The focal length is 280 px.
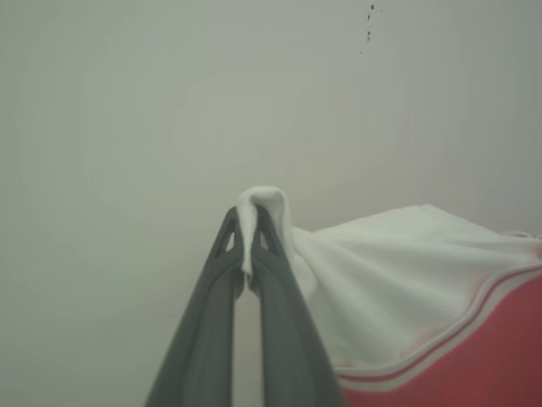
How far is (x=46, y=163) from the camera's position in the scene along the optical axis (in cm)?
30.7

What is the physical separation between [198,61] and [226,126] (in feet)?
0.284

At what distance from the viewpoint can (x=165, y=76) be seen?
336 mm

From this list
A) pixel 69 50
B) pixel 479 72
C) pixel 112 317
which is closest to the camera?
pixel 69 50

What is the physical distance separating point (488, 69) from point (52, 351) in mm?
756

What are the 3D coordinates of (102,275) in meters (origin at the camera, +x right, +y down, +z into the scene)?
(-0.212, 0.090, 0.340)

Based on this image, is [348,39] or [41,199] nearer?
[41,199]

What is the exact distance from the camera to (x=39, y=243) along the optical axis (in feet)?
1.060

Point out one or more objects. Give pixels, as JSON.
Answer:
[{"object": "garment", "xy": [405, 272]}]

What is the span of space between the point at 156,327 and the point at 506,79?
637 millimetres

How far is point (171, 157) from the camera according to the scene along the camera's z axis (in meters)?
0.353

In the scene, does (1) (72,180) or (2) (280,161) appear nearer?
(1) (72,180)

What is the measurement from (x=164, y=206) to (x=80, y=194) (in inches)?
3.84

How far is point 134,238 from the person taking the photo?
0.333m

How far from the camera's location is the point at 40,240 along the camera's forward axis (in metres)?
0.322

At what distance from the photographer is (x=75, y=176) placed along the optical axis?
0.311 metres

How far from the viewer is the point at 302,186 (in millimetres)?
421

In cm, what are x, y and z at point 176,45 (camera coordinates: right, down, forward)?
(-11.8, -19.7, 33.3)
